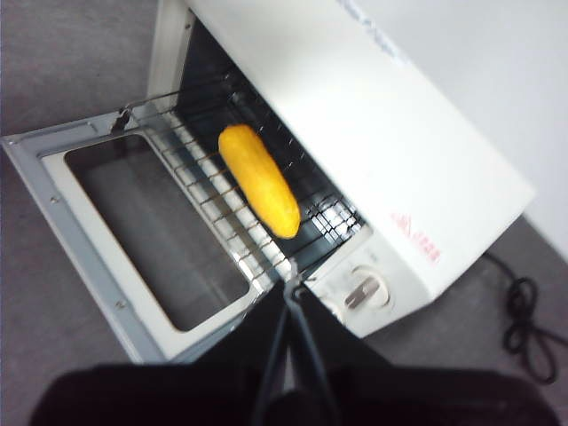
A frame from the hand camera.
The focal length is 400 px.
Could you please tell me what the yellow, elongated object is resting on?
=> It is resting on the wire rack of the open white toaster oven.
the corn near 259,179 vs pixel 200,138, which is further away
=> Pixel 200,138 is the farther one.
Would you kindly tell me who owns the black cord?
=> Sorry, the photo can't show that.
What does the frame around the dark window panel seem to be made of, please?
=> The frame seems to be made of metal.
